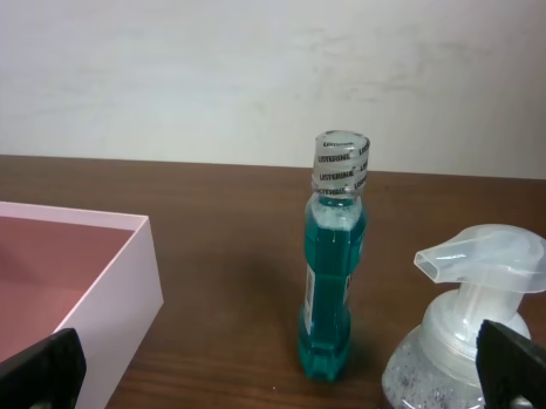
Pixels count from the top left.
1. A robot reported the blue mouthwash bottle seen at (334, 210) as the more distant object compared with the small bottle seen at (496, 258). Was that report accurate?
Yes
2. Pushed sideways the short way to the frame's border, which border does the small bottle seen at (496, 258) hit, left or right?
Right
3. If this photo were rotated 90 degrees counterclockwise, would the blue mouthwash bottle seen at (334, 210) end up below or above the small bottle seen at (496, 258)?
Below
